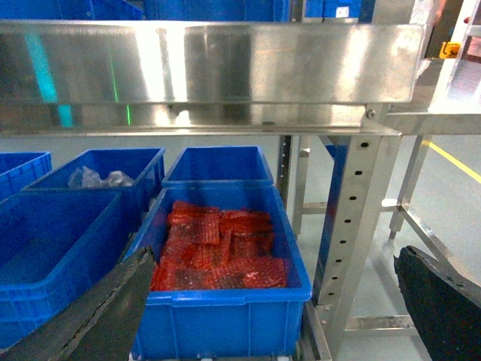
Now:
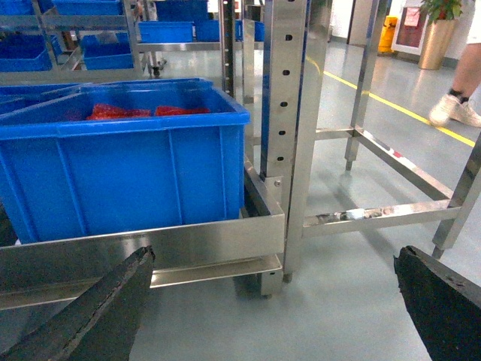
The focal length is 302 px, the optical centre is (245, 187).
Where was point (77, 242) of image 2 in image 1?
out of view
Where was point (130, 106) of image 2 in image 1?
[201, 200]
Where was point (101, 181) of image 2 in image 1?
[194, 329]
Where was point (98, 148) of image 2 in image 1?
[196, 311]
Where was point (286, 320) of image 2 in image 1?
out of view
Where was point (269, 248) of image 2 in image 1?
out of view
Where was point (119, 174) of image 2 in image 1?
[208, 325]
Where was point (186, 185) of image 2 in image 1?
[256, 333]
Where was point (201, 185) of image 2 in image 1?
[267, 333]
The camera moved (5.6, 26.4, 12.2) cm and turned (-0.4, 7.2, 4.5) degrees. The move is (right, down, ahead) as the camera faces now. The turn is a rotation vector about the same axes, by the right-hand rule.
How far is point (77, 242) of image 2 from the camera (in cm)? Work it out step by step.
Same point in image 1: out of view, so can't triangulate
Depth by eye ≈ 39.8 cm
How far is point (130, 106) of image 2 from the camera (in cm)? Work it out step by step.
Same point in image 1: (201, 200)
Lens distortion: small
Without the rotation = (201, 200) rotated by (0.4, -7.2, -4.5) degrees = (162, 203)
Parallax in y = 203 - 106 = 97 px
Pixels from centre = 203 - 187 = 16 px
Depth = (focal length · move down - pixels from centre · move ahead) / parallax = (302 · 26.4 - 16 · 12.2) / 97 = (7972.8 - 195.2) / 97 = 7777.6 / 97 = 80.2 cm
